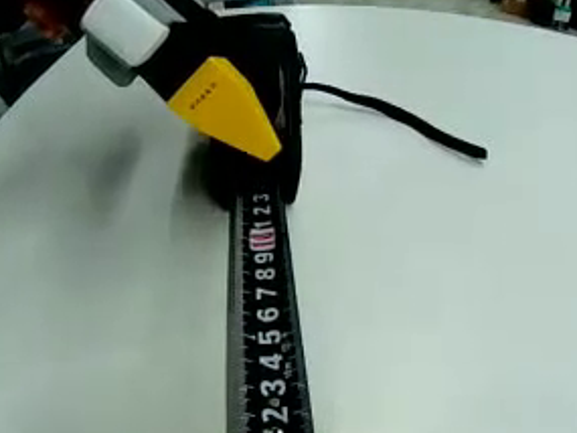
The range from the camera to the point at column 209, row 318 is 0.172 meters.
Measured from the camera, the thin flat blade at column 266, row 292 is 0.158 meters away.
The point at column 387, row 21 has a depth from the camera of 0.507 meters.
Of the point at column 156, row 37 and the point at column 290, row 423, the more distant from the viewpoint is the point at column 156, row 37.
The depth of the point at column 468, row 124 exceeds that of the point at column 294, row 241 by 0.094 meters.
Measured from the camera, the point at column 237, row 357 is 0.133 meters away.
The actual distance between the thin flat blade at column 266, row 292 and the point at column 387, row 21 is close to 0.470 meters.
